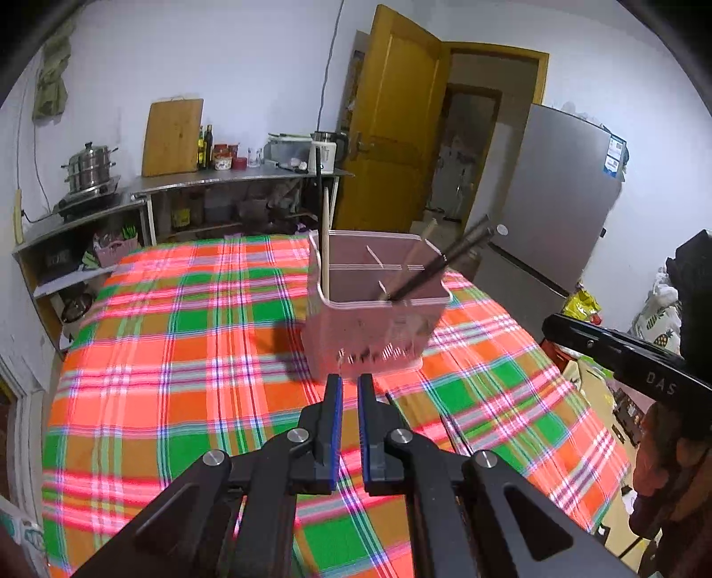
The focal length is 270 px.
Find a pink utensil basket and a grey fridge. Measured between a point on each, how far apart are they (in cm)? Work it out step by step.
Pink utensil basket: at (354, 334), depth: about 27.0 cm
Grey fridge: at (564, 187), depth: about 81.2 cm
Difference across the image: about 105.2 cm
Depth difference = 81.2 - 27.0 = 54.2 cm
Straight-line distance = sqrt(difference across the image^2 + depth difference^2) = sqrt(105.2^2 + 54.2^2) = 118.3 cm
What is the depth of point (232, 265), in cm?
46.3
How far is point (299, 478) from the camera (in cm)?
6.6
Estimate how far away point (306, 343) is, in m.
0.331
